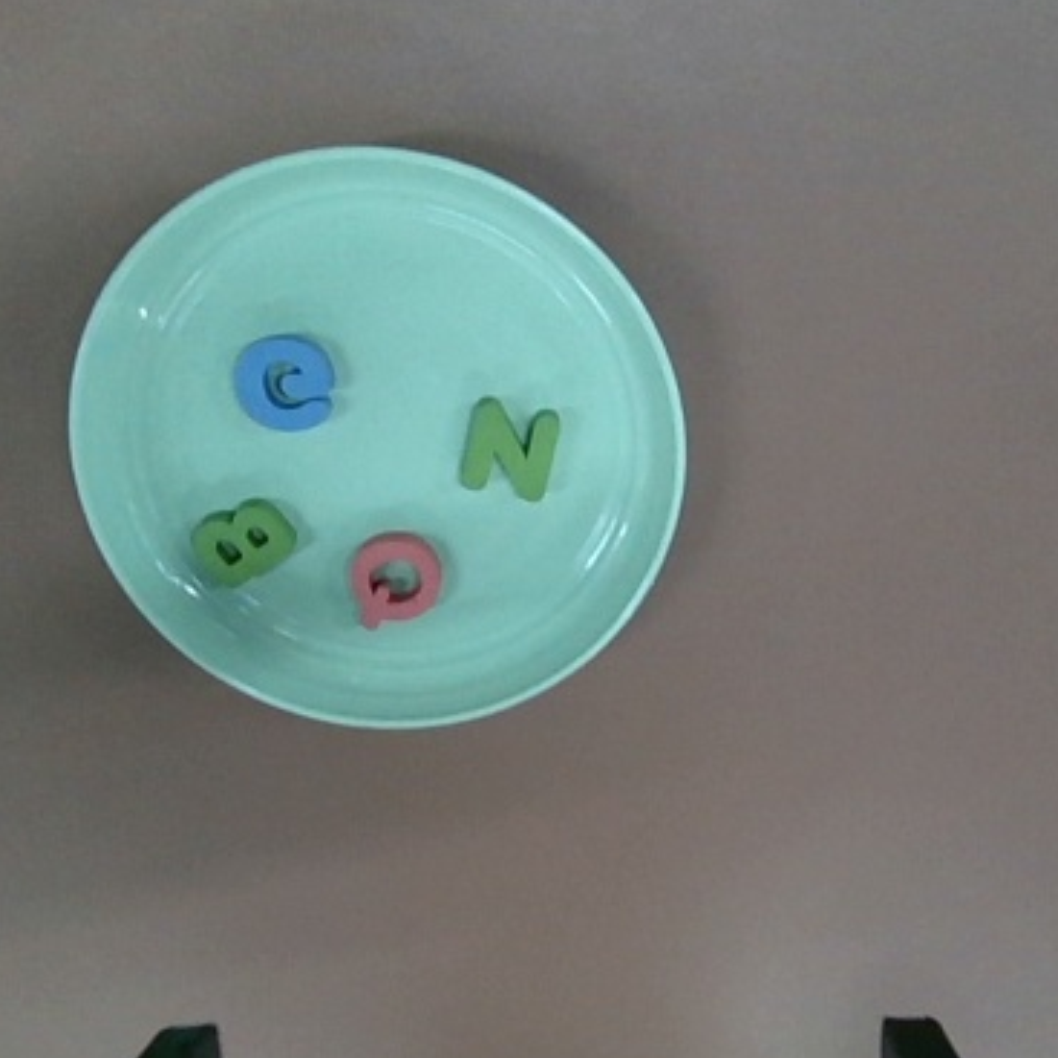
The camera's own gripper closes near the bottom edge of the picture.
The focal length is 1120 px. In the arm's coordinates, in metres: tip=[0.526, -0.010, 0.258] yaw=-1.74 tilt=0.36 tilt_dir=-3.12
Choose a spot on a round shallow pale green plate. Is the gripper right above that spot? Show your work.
Round shallow pale green plate: at (451, 295)
Spot straight below the gripper: (533, 474)
Error right in the image ≈ -0.024 m
Error up in the image ≈ 0.061 m
Image right, in the arm's axes = (cos(yaw), sin(yaw)) = (cos(-1.74), sin(-1.74)) = (-0.168, -0.986)
Image up, in the arm's axes = (-sin(yaw), cos(yaw)) = (0.986, -0.168)
Move = error right * image right + error up * image up = -0.024 * (-0.168, -0.986) + 0.061 * (0.986, -0.168) = (0.064, 0.013) m
Goal = tip + move = (0.526, -0.010) + (0.064, 0.013) = (0.590, 0.003) m
Distance to move = sqrt(0.064^2 + 0.013^2) = 0.065 m
Lined up (within 0.02 m)? 0.065 >= 0.02, so no
